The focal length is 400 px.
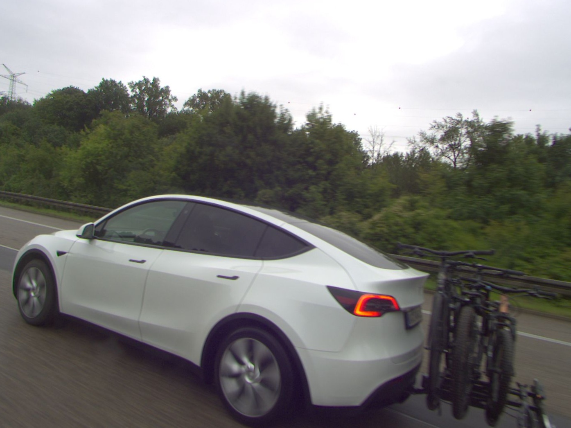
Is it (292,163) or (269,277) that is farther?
(292,163)

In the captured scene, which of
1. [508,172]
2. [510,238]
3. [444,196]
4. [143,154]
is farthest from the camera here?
[143,154]

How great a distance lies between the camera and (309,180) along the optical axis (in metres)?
21.0

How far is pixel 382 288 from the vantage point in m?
2.65

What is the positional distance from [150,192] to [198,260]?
21.1 m

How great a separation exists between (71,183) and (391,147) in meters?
41.8

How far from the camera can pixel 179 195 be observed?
21.0m

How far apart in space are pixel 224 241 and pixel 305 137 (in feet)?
60.0

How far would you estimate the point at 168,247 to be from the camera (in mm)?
3370

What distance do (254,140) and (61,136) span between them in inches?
2656

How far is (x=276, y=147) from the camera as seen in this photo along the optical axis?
2047 cm

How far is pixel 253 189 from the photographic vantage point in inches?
778

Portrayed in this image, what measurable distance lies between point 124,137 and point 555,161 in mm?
32693

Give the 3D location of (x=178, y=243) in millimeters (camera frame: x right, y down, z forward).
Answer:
(-907, 240, 3403)

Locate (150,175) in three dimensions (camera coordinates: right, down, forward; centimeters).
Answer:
(-790, -216, 2336)

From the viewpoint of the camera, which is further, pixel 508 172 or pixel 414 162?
pixel 414 162

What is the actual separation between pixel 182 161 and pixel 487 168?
52.0 ft

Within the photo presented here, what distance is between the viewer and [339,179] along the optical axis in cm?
2235

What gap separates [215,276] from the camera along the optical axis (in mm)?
3157

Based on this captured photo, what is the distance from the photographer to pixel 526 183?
62.8 ft

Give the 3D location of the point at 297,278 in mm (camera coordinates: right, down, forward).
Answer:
(86, 439, 2879)

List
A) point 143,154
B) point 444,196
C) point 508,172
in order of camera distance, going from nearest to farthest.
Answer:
point 508,172 < point 444,196 < point 143,154
